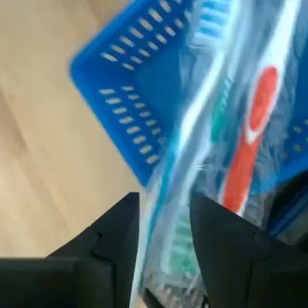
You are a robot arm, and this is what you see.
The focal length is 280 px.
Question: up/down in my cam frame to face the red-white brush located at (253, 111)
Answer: Up.

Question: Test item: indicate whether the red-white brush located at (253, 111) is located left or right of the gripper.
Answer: Right.

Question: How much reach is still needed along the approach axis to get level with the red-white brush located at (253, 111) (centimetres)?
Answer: 2.9 centimeters.

